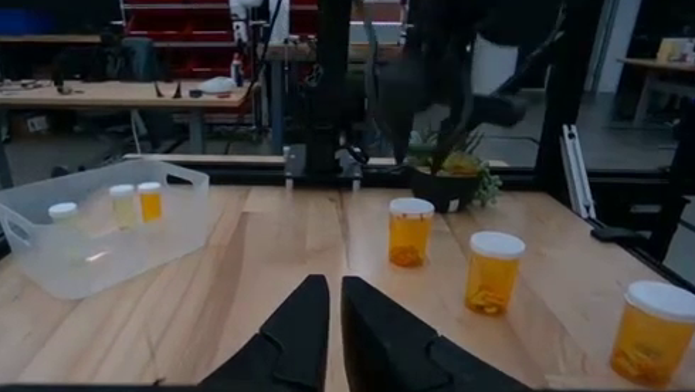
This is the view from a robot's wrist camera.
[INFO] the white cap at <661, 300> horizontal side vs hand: right
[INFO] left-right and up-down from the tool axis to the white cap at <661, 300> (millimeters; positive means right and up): [249, -109]
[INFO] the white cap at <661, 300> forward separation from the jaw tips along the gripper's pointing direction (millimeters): 191
